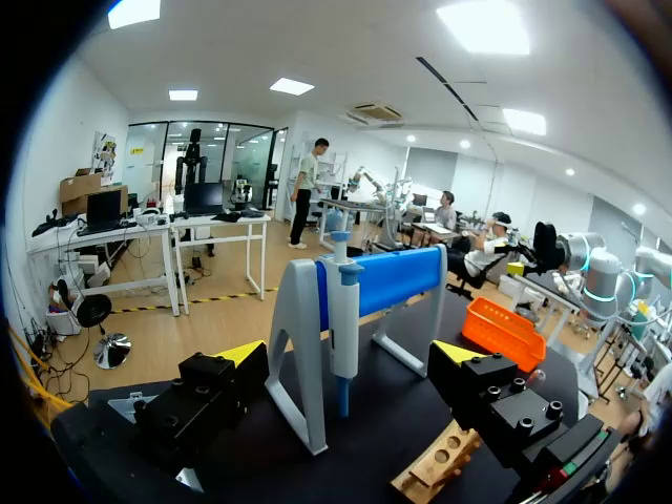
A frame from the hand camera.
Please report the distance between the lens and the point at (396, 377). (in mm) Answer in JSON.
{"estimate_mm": 414}

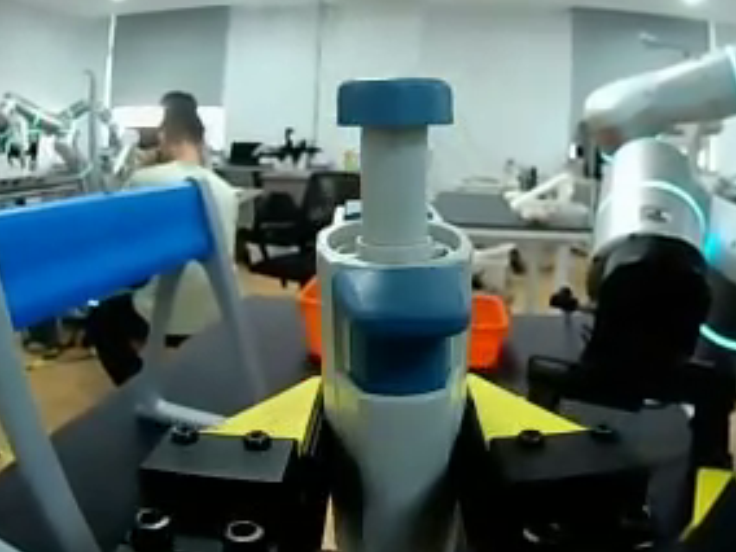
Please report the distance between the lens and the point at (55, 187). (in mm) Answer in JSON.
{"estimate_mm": 2916}

